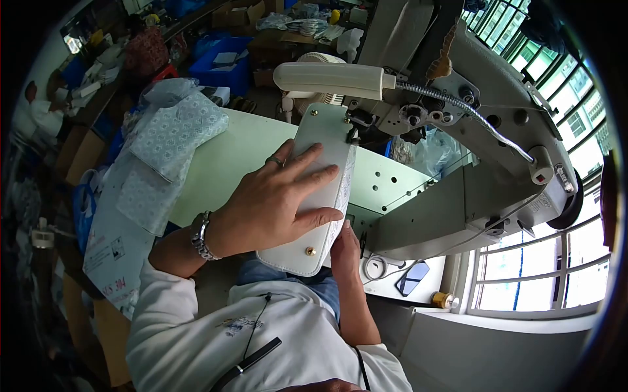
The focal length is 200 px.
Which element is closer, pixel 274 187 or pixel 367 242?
pixel 274 187

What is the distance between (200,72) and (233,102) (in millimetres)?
604

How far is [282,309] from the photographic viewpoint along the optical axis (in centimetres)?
40.2

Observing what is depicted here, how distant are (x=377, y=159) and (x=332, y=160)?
60.4cm

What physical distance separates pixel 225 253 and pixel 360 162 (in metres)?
0.705

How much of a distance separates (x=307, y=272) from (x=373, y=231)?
0.529 metres

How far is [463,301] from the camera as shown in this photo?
1.777 ft

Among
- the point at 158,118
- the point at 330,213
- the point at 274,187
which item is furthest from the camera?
the point at 158,118

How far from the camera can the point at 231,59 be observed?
1.621 m

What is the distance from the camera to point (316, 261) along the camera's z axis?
0.249 m

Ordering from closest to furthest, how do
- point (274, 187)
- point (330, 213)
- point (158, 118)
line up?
point (274, 187) → point (330, 213) → point (158, 118)

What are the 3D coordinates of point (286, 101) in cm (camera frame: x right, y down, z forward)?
(-10.7, -46.4, 84.8)

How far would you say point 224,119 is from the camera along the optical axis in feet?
2.322

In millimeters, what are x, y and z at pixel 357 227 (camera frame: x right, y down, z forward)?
(179, 99, 736)

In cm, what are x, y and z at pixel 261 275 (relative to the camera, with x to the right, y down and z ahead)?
(-15.6, 24.2, 61.2)

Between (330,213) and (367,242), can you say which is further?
(367,242)

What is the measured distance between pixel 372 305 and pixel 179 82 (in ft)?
5.504

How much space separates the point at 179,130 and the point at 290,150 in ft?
1.911

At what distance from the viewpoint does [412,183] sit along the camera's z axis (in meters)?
0.810

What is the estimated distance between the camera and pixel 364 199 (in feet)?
2.544

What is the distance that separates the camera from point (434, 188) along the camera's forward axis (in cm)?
42.6

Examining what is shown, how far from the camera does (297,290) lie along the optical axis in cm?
58.5
